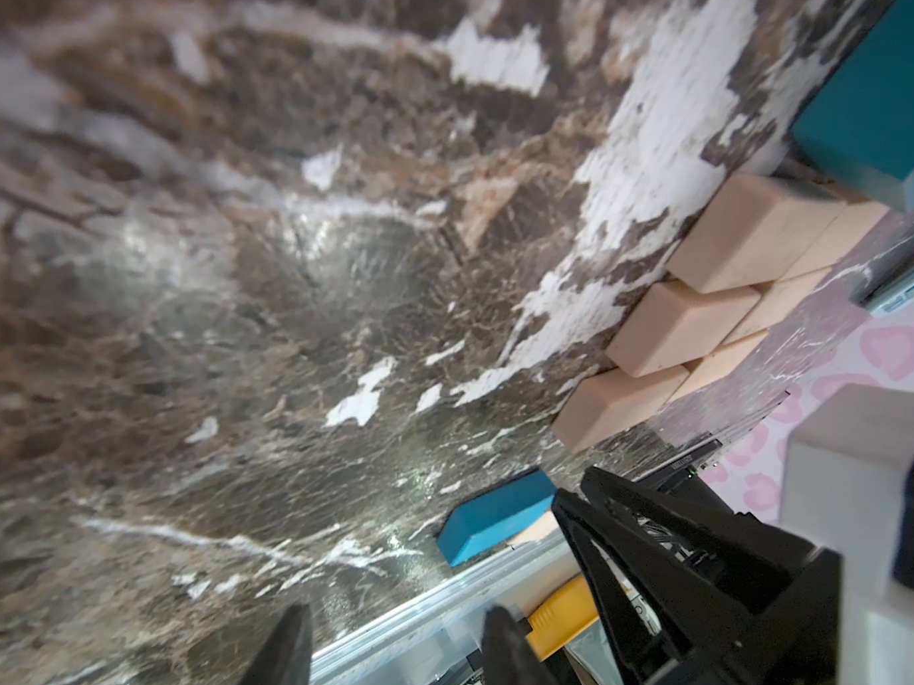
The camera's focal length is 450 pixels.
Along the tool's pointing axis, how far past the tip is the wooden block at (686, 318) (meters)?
about 0.073 m

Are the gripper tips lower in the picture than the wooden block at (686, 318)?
yes

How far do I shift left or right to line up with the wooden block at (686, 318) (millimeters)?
right by 92 mm

